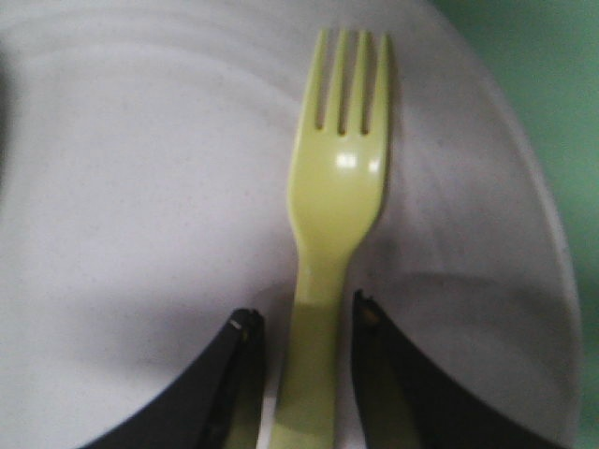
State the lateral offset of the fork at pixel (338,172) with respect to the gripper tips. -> 8 mm right.
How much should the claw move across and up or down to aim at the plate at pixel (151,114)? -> 43 mm left, 52 mm up.
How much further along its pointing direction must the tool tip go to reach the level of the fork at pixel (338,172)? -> 15 mm.
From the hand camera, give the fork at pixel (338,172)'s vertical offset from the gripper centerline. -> 39 mm up.
